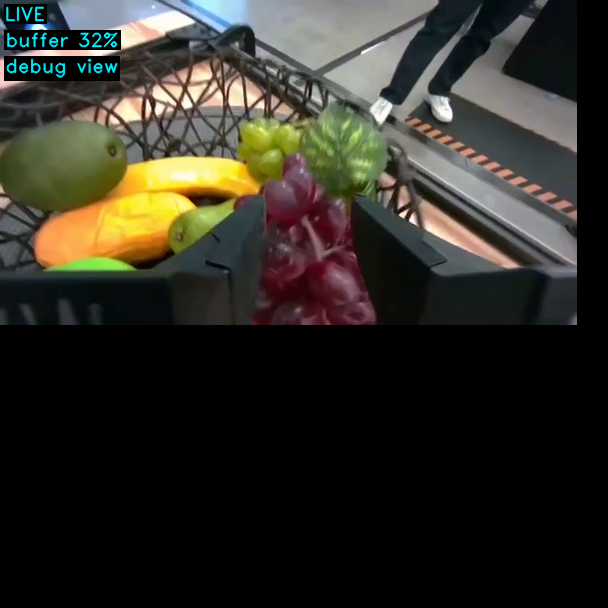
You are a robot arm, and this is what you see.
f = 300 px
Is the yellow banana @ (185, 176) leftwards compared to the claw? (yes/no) yes
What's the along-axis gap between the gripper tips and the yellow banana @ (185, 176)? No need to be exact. 12 centimetres
